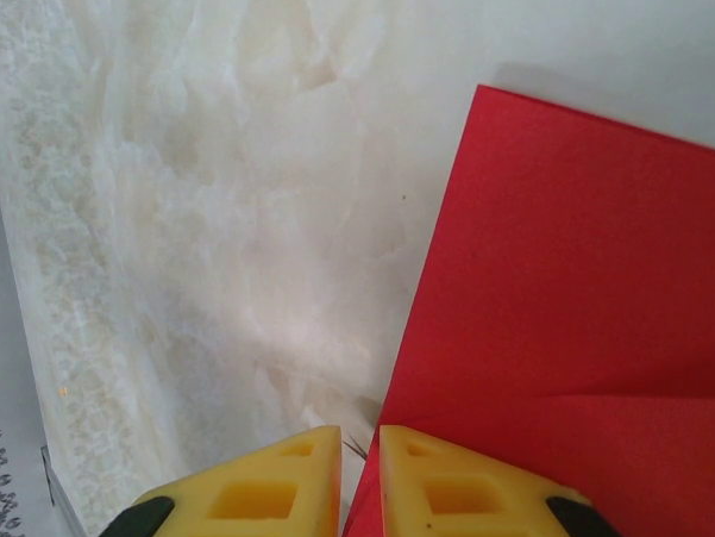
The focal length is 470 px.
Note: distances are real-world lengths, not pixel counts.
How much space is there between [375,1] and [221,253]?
8.0 cm

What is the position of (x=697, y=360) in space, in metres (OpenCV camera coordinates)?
(0.039, 0.011, 0.053)

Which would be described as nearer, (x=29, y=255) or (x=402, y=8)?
(x=402, y=8)

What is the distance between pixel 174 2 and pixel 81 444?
336mm

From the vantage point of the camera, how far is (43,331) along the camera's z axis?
14.78 inches

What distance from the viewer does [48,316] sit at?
13.82 inches

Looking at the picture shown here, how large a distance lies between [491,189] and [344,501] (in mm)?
84

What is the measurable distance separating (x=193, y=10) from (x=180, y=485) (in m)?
0.114

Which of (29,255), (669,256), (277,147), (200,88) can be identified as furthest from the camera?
(29,255)

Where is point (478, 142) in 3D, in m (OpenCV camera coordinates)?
(0.018, -0.018, 0.067)

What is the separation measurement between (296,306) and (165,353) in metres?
0.095

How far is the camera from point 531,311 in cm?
6.6

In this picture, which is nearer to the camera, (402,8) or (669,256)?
(669,256)

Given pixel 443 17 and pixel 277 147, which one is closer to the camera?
pixel 443 17

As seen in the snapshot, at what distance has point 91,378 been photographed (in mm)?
283

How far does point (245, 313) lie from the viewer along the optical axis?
0.129 m

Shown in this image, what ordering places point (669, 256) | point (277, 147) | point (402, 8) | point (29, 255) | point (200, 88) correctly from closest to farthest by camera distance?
1. point (669, 256)
2. point (402, 8)
3. point (277, 147)
4. point (200, 88)
5. point (29, 255)

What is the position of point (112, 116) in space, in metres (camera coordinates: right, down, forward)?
(-0.093, -0.058, 0.177)

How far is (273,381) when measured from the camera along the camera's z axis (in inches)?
4.94

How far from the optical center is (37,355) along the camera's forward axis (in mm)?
425

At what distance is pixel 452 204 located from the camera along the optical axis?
72mm

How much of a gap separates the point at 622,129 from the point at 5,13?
34.9cm

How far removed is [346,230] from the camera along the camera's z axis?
0.307 feet
